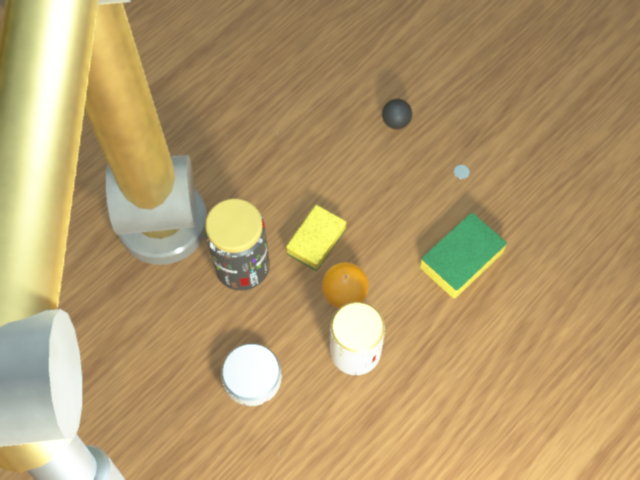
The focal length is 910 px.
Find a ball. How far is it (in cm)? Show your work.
Position in the image: (397, 114)
Edges: (386, 103), (407, 124)
Size in pixels = √((407 - 386)² + (124 - 103)²) = 30 px
True size ≈ 4.8 cm
Depth = focal length · true size / size in pixels = 910 · 4.8 / 30 = 145.6 cm
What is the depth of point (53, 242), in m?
0.76
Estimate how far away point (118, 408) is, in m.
1.31
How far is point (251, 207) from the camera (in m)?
1.27
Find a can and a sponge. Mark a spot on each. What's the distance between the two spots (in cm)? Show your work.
Can: at (251, 374), depth ≈ 129.2 cm
Sponge: at (316, 237), depth ≈ 138.9 cm
Gap across the image ≈ 21.4 cm
Depth gap = 138.9 - 129.2 = 9.7 cm
Straight-line distance = √(gap across the image² + depth gap²) = √(21.4² + 9.7²) = 23.5 cm
